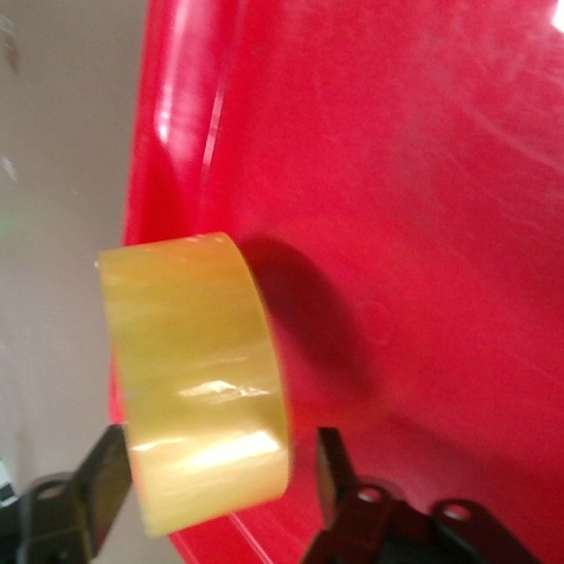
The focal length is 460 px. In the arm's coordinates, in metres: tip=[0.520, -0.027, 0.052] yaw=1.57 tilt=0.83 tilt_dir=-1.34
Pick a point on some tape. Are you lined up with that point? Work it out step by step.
Tape: at (196, 375)
Where the gripper would land if lowered vertically: (320, 394)
Offset right in the picture: about 0.012 m (as if seen from straight overhead; perspective puts the point's pixel left of the landing spot)
Offset up in the picture: about 0.041 m
Picture right, in the arm's axes = (cos(yaw), sin(yaw)) = (cos(1.57), sin(1.57)) = (0.001, 1.000)
Picture up, in the arm's axes = (-sin(yaw), cos(yaw)) = (-1.000, 0.001)
Move = offset right * picture right + offset up * picture up = 0.012 * (0.001, 1.000) + 0.041 * (-1.000, 0.001) = (-0.041, 0.012) m
New position = tip + move = (0.520, -0.027) + (-0.041, 0.012) = (0.479, -0.015) m
Distance to move = sqrt((-0.041)^2 + 0.012^2) = 0.043 m
Lined up (within 0.02 m)? 0.043 >= 0.02, so no
